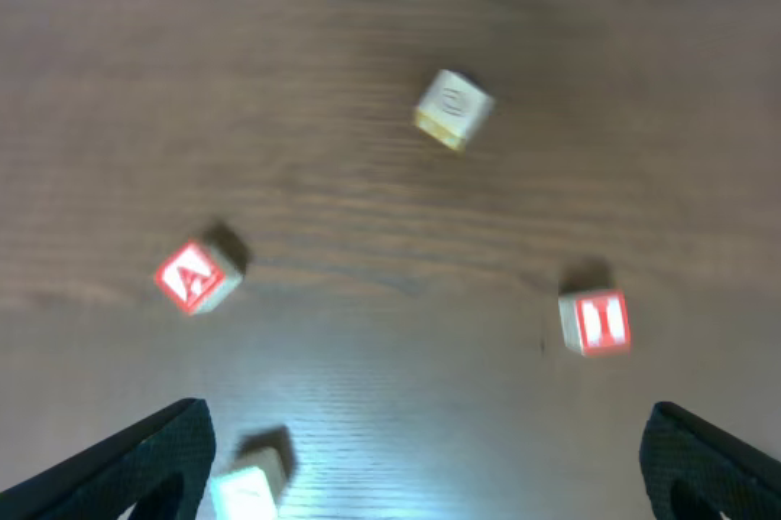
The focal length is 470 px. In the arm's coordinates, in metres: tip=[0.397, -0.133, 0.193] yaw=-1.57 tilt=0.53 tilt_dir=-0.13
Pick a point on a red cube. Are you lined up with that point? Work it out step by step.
Red cube: at (198, 276)
Spot straight below the gripper: (396, 335)
Error right in the picture ~ -0.112 m
Error up in the picture ~ 0.034 m
Picture right, in the arm's axes = (cos(yaw), sin(yaw)) = (cos(-1.57), sin(-1.57)) = (0.001, -1.000)
Picture up, in the arm's axes = (-sin(yaw), cos(yaw)) = (1.000, 0.001)
Move = error right * picture right + error up * picture up = -0.112 * (0.001, -1.000) + 0.034 * (1.000, 0.001) = (0.034, 0.112) m
Goal = tip + move = (0.397, -0.133) + (0.034, 0.112) = (0.431, -0.021) m
Distance to move = sqrt(0.034**2 + 0.112**2) = 0.117 m
Lined up (within 0.02 m)? 0.117 >= 0.02, so no
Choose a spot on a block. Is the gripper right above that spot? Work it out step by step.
Block: at (453, 109)
Spot straight below the gripper: (396, 335)
Error right in the picture ~ 0.030 m
Error up in the picture ~ 0.134 m
Picture right, in the arm's axes = (cos(yaw), sin(yaw)) = (cos(-1.57), sin(-1.57)) = (0.001, -1.000)
Picture up, in the arm's axes = (-sin(yaw), cos(yaw)) = (1.000, 0.001)
Move = error right * picture right + error up * picture up = 0.030 * (0.001, -1.000) + 0.134 * (1.000, 0.001) = (0.134, -0.030) m
Goal = tip + move = (0.397, -0.133) + (0.134, -0.030) = (0.531, -0.163) m
Distance to move = sqrt(0.134**2 + (-0.030)**2) = 0.137 m
Lined up (within 0.02 m)? 0.137 >= 0.02, so no
